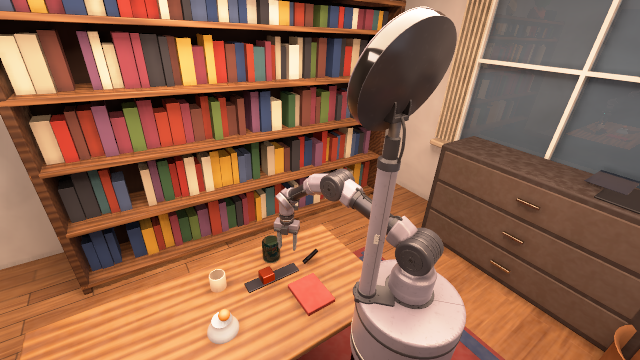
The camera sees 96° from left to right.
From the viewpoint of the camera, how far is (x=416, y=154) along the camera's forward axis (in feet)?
11.545

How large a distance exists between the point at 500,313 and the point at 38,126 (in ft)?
10.682

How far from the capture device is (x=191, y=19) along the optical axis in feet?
6.181

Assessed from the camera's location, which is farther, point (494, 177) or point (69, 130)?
point (494, 177)

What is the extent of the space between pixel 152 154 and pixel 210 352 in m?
1.440

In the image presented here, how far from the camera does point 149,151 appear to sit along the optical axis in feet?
6.689

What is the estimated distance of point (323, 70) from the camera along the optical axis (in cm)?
260.0

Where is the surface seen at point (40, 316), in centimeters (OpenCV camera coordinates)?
(-186.8, 91.2, 195.4)

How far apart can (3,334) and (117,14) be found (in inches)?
82.45

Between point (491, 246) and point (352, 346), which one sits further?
point (491, 246)

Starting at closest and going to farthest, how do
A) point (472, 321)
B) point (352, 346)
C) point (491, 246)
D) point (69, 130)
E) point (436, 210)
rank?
point (352, 346) → point (69, 130) → point (472, 321) → point (491, 246) → point (436, 210)

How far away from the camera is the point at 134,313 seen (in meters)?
1.185

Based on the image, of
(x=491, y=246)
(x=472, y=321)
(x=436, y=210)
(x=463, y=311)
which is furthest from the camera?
(x=436, y=210)

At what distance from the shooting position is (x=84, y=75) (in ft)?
6.272

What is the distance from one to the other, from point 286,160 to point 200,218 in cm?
92.0

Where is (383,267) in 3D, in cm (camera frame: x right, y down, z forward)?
(23.0, 31.6, 105.7)

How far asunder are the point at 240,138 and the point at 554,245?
7.880 feet

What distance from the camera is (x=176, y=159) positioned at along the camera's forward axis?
2239 mm

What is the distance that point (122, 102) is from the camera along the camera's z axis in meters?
2.087

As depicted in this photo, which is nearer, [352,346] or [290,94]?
[352,346]

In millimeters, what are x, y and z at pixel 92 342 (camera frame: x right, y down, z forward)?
(-834, 596, 1072)

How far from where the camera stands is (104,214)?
6.889ft

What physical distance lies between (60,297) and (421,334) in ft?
8.268
